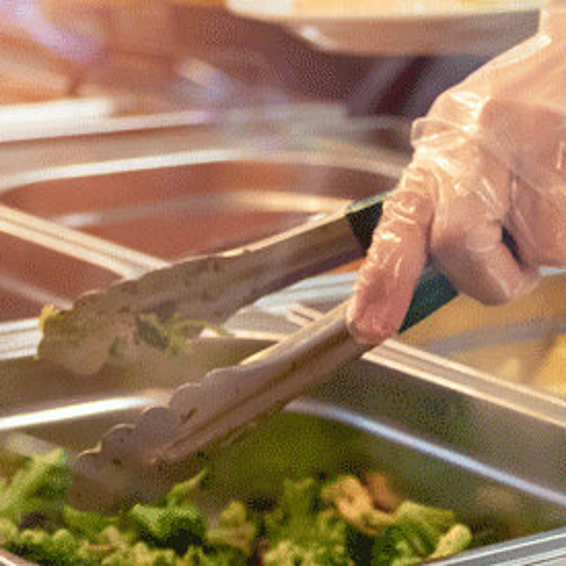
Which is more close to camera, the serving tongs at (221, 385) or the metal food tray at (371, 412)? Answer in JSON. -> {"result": "serving tongs"}
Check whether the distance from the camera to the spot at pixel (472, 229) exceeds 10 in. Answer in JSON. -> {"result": true}
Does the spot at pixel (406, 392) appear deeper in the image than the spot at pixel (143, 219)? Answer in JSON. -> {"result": false}
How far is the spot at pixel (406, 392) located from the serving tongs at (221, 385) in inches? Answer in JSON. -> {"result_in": 5.4}
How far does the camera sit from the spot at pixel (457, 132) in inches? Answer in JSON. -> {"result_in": 32.7}
